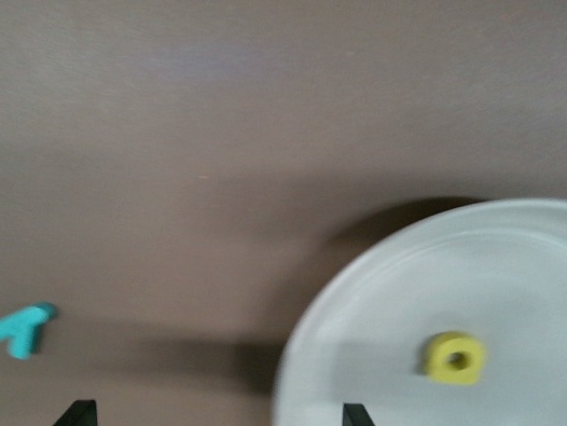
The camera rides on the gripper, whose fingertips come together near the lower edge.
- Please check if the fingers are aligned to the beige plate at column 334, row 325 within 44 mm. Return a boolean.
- false
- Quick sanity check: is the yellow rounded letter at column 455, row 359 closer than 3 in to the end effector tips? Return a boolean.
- false
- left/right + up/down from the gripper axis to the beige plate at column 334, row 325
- 5.1 cm right, then 2.5 cm up
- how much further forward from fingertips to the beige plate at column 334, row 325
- 3.7 cm
